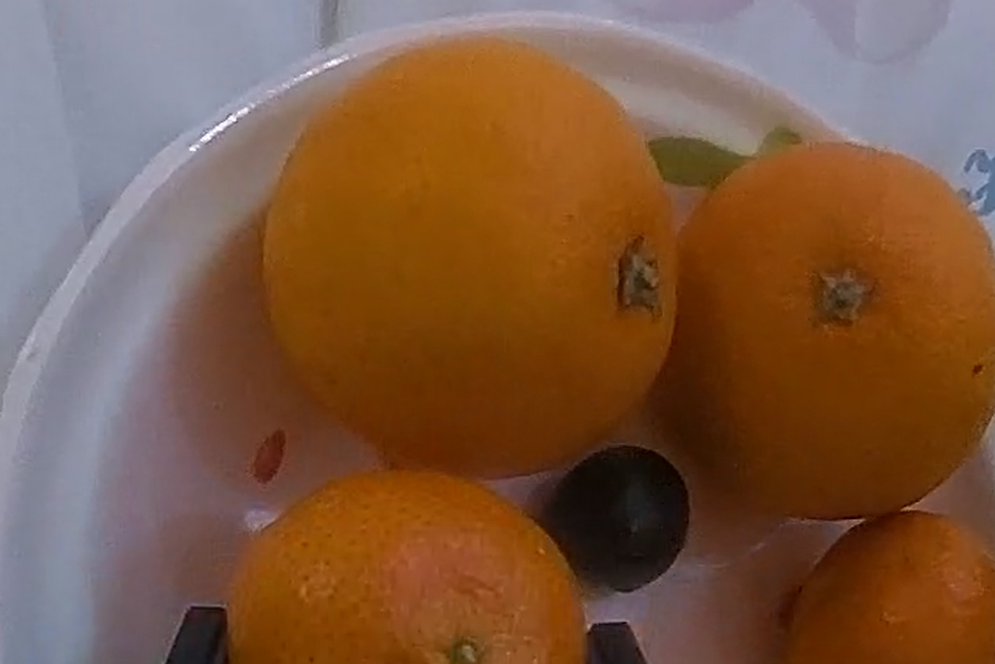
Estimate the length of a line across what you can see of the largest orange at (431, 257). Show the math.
Actual size ~ 5.8 cm
Edge pixels: (258, 257), (677, 257)
Size in pixels = 677 - 258 = 419 px
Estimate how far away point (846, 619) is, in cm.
14.1
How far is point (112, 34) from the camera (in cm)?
14.9
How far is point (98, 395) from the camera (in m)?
0.129
